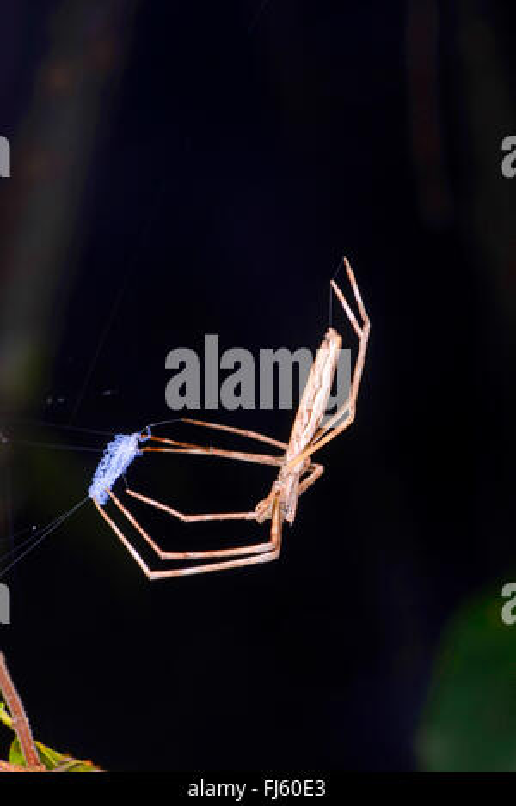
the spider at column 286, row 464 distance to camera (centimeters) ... 10.1
